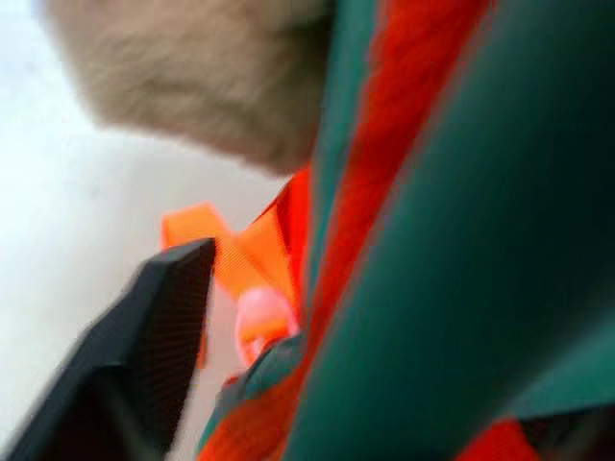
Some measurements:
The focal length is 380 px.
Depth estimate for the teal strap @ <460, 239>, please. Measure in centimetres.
4.4 cm.

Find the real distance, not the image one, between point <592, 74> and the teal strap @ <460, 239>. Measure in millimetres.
21 mm.

